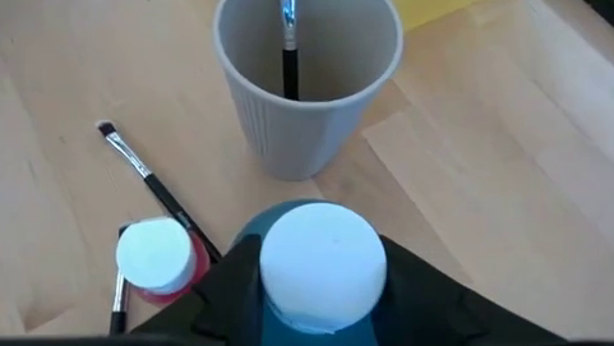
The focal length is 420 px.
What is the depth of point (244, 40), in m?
0.206
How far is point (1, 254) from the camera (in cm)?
24.3
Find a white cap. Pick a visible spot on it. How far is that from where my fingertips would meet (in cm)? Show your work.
Where the fingertips would meet: at (320, 253), depth: about 10.9 cm
White cap: at (156, 255), depth: about 14.9 cm
Ahead = object depth - fingertip depth = 14.9 - 10.9 = 4.0 cm
Right of the fingertips: about -5.5 cm
Down from the fingertips: about 0.8 cm
Total distance = sqrt(ahead^2 + right^2 + down^2) = sqrt(4.0^2 + (-5.5)^2 + 0.8^2) = 6.8 cm
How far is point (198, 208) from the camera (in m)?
0.260
